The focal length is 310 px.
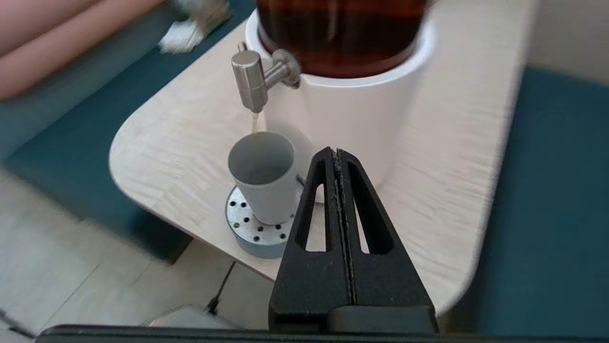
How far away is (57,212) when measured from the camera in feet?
4.186

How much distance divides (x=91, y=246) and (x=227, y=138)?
99.9 cm

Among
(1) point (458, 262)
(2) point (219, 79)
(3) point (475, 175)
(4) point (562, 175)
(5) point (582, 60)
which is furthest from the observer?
(5) point (582, 60)

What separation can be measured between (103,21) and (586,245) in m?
1.487

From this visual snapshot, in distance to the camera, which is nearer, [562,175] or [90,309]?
[562,175]

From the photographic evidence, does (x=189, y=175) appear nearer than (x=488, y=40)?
Yes

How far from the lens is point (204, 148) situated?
0.540m

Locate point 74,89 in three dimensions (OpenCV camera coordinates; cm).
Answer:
(-77.9, -28.2, 101.9)

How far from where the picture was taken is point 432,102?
0.596 meters

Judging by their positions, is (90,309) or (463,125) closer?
(463,125)

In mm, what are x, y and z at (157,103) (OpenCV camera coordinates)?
(-299, -140, 610)

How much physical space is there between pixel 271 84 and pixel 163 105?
411mm

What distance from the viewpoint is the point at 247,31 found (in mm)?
331

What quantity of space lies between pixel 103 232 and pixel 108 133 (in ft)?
1.607

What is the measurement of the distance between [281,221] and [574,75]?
4.084ft

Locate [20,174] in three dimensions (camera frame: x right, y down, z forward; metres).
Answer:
(-0.849, 0.000, 0.902)

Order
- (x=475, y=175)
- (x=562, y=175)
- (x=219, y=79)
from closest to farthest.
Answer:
(x=475, y=175)
(x=219, y=79)
(x=562, y=175)

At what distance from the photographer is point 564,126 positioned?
0.940 metres

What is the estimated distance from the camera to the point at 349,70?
0.287m

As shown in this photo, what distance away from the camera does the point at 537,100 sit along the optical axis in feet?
3.298

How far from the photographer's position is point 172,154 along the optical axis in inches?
21.04

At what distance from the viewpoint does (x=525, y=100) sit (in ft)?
3.303

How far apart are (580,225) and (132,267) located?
1.392 meters
